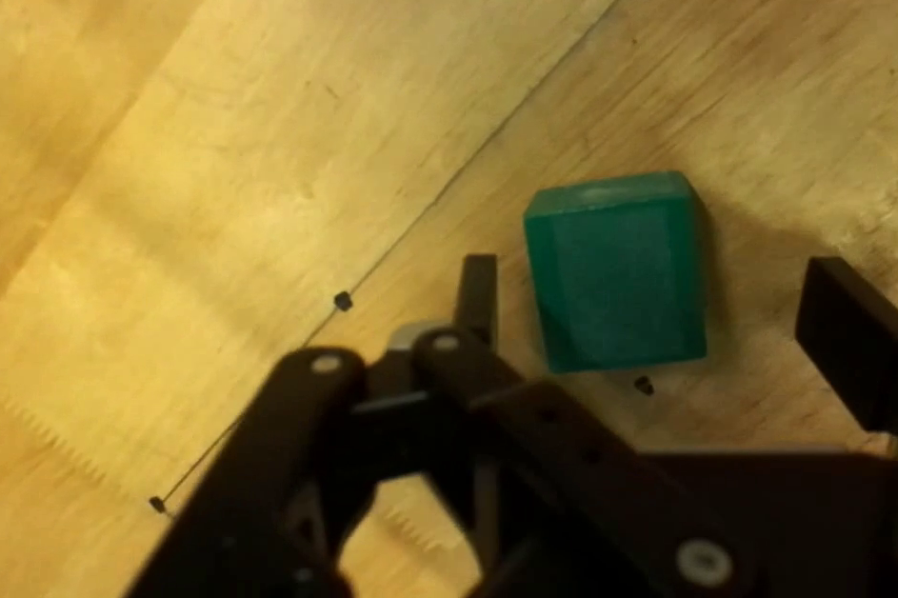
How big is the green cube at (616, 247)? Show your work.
True size ≈ 4.3 cm
Opposite edges: (607, 178), (632, 368)
Size in pixels = sqrt((632 - 607)^2 + (368 - 178)^2) = 192 px
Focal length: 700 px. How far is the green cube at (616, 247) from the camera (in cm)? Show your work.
Depth = focal length * true size / size in pixels = 700 * 4.3 / 192 = 15.7 cm
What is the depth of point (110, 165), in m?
0.185
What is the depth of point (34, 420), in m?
0.210
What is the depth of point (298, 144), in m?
0.177
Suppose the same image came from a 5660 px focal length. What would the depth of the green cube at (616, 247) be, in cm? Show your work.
Depth = focal length * true size / size in pixels = 5660 * 4.3 / 192 = 126.8 cm
